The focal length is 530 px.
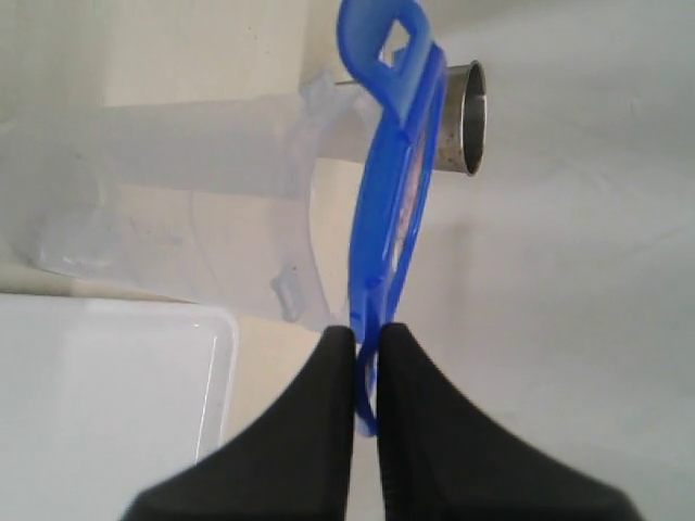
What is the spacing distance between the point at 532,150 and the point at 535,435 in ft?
0.93

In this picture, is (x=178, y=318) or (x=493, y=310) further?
(x=493, y=310)

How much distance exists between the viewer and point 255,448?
2.64 inches

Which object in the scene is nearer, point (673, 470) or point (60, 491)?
point (60, 491)

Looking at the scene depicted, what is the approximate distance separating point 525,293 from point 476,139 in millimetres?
168

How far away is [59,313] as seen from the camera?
10.49 inches

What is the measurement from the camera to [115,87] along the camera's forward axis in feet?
0.95

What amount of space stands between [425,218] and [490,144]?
0.343ft

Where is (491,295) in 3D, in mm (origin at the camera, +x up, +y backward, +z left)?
(-57, -548, -148)

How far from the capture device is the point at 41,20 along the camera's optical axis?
24.8 centimetres

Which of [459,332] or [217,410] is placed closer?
[217,410]

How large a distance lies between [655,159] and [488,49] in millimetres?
208

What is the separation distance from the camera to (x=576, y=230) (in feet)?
1.73

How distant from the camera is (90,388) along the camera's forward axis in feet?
0.95

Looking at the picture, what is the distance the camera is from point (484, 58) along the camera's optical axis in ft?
1.95

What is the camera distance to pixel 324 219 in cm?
54.1

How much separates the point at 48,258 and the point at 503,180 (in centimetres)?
43.8

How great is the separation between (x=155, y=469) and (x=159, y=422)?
0.03 meters

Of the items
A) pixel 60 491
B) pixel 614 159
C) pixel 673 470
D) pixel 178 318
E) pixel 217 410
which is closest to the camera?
pixel 60 491

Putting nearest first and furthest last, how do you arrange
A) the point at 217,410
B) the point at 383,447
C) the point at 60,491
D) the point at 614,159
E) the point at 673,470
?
the point at 383,447
the point at 60,491
the point at 217,410
the point at 673,470
the point at 614,159

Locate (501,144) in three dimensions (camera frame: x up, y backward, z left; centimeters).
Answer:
(10.1, -57.0, -16.5)

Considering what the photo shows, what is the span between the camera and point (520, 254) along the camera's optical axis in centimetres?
54.3

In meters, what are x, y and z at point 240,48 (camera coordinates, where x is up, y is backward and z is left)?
(0.137, -0.386, 0.076)
